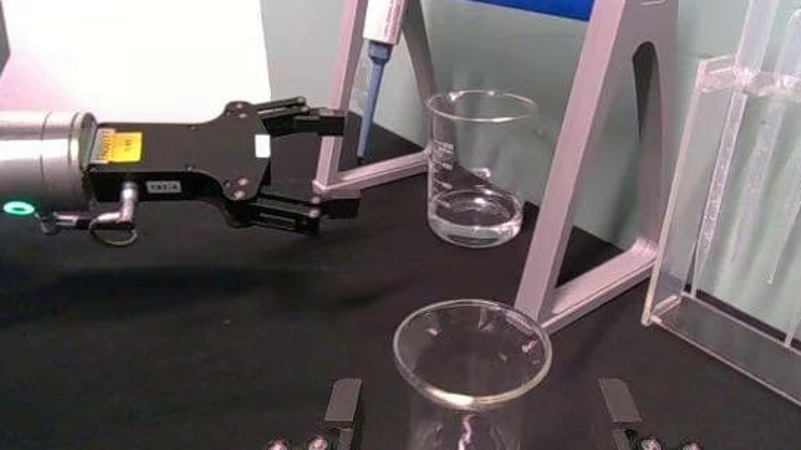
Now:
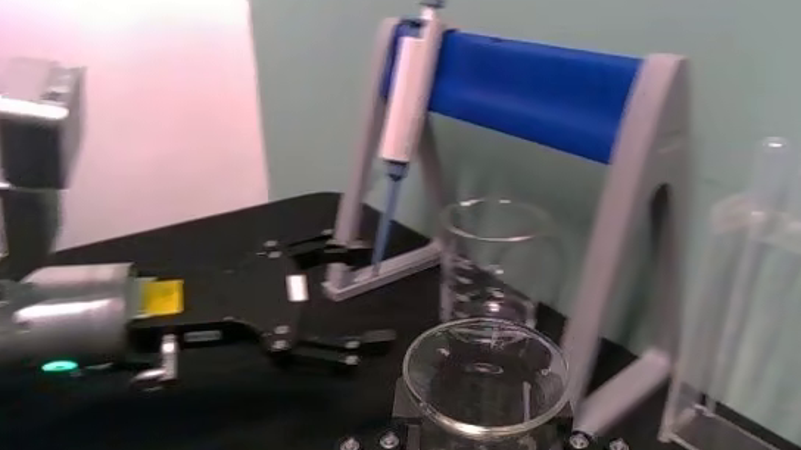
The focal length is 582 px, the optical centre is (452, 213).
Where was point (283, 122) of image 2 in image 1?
[283, 38]
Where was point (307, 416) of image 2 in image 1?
[282, 292]
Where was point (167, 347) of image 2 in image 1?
[126, 194]
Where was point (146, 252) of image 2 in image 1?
hidden
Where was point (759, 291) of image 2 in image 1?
[748, 170]
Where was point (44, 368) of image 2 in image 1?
[6, 209]
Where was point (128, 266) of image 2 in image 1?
[84, 113]
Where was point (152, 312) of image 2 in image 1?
[111, 159]
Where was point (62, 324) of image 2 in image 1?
[17, 163]
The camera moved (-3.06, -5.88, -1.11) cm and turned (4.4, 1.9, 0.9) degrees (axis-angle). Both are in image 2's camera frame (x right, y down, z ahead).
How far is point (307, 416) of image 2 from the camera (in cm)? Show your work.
In image 1: (282, 292)
Lens distortion: small
Corrected for the turn = (282, 292) rotated by (-4.4, -1.9, -0.9) degrees = (260, 342)
Disparity in y = 342 − 416 = -74 px
Pixels from centre = 342 − 213 = 129 px
Depth = (focal length × move down − pixels from centre × move ahead) / disparity = (582 × (-5.88) − 129 × (-1.11)) / (-74) = (-3422.16 − (-143.19)) / (-74) = -3278.97 / (-74) = 44.3 cm
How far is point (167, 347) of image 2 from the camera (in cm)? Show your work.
In image 1: (126, 194)
Lens distortion: small
Corrected for the turn = (126, 194) rotated by (-4.4, -1.9, -0.9) degrees = (100, 244)
Disparity in y = 244 − 347 = -103 px
Pixels from centre = 244 − 213 = 31 px
Depth = (focal length × move down − pixels from centre × move ahead) / disparity = (582 × (-5.88) − 31 × (-1.11)) / (-103) = (-3422.16 − (-34.41)) / (-103) = -3387.75 / (-103) = 32.9 cm
